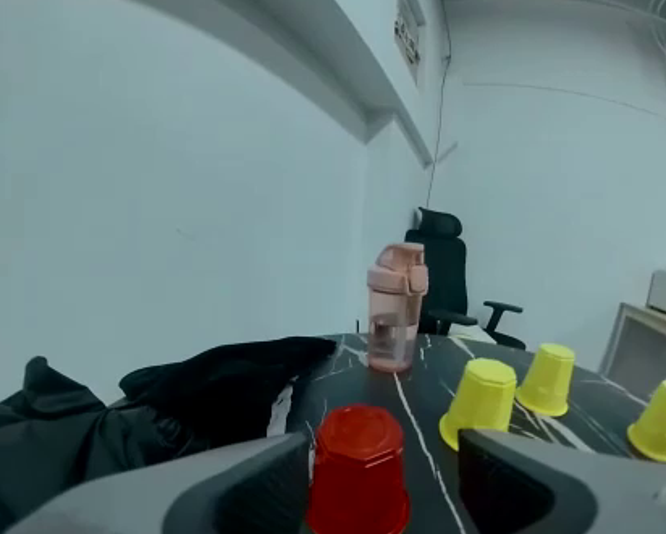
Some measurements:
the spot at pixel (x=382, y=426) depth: 4.7 inches.
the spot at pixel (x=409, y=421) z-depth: 8.4 inches.
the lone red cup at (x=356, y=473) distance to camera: 3.7 inches.
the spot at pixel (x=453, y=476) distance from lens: 5.3 inches.
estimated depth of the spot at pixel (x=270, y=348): 11.6 inches.
